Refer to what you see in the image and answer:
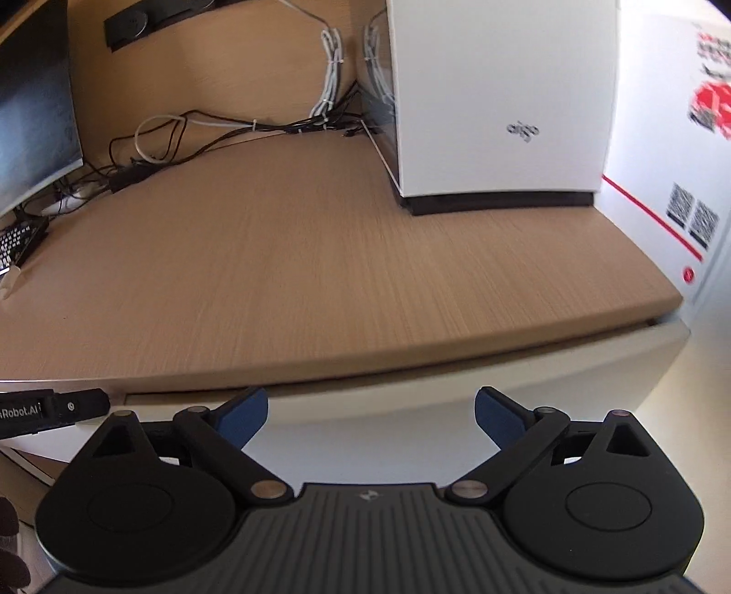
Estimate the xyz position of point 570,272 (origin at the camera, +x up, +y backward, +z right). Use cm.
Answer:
(2.5, -20.3, 13.4)

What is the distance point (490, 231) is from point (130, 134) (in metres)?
0.722

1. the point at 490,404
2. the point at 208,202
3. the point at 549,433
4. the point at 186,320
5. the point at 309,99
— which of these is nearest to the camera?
the point at 549,433

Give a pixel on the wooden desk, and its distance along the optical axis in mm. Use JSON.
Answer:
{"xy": [320, 274], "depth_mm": 219}

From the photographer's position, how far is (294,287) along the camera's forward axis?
21.1 centimetres

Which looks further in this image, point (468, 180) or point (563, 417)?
point (468, 180)

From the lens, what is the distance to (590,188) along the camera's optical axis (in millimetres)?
261

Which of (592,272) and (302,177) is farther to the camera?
(302,177)

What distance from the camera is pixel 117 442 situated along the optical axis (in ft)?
0.208

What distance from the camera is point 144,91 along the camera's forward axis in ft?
1.514

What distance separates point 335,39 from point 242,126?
242 mm

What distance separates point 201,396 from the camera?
6.76 inches

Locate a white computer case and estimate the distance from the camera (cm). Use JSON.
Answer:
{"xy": [498, 100], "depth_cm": 20.7}

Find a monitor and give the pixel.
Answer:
(32, 114)

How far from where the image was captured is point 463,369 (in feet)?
0.604

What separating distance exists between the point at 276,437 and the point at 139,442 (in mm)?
133

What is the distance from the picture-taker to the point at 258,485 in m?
0.056

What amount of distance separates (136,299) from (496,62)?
32.1 centimetres

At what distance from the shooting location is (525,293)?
0.189 metres

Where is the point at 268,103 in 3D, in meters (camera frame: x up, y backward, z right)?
(0.388, -0.539, -0.194)
